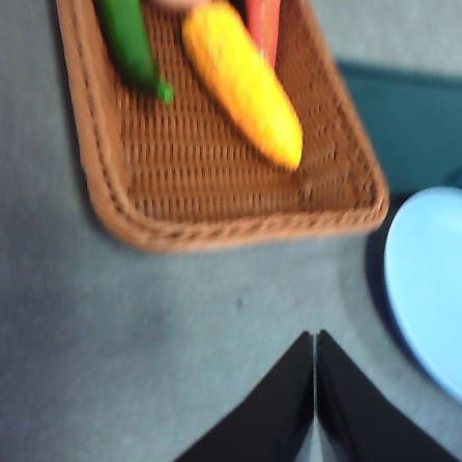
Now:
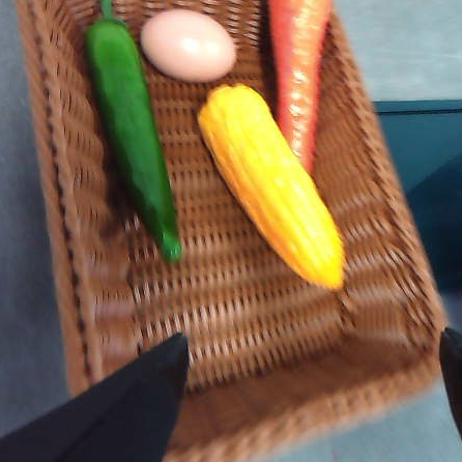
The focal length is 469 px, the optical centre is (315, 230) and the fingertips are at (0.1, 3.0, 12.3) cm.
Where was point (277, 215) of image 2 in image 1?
[248, 98]
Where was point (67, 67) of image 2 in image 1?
out of view
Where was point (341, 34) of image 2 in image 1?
out of view
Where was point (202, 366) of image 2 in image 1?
[185, 208]
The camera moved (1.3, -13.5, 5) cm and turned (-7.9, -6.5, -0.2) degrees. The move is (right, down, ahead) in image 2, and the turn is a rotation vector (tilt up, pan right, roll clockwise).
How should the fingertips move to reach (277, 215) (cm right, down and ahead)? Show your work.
Match in image 1: (248, 98)
Lens distortion: small
Without the rotation = (248, 98) rotated by (7.9, 6.5, 0.2) degrees = (300, 26)
Parallax in y = 26 − 215 = -189 px
Pixels from centre = 26 − 230 = -204 px
Depth = (focal length × move down − pixels from centre × move ahead) / parallax = (469 × (-13.5) − (-204) × 5) / (-189) = (-6331.5 − (-1020)) / (-189) = -5311.5 / (-189) = 28.1 cm
Right of the camera = (x − centre x) × depth / focal length = (277 − 315) × 28.1 / 469 = -2.3 cm
Down from the camera = (y − centre y) × depth / focal length = (215 − 230) × 28.1 / 469 = -0.9 cm
From the fingertips = (right, down, depth) − fingertips = (-2.3, -0.9, 28.1) − (0.1, 3.0, 12.3) = (-2.4, -3.9, 15.8) cm
Between the fingers? no
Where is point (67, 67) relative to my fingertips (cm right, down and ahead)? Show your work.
Match in image 1: out of view, so can't triangulate
Depth ≈ 25.9 cm
Right of the camera = (x − centre x) × depth / focal length = (67 − 315) × 25.9 / 469 = -13.7 cm
Down from the camera = (y − centre y) × depth / focal length = (67 − 230) × 25.9 / 469 = -9.0 cm
From the fingertips = (right, down, depth) − fingertips = (-13.7, -9.0, 25.9) − (0.1, 3.0, 12.3) = (-13.8, -12.0, 13.6) cm
Between the fingers? no
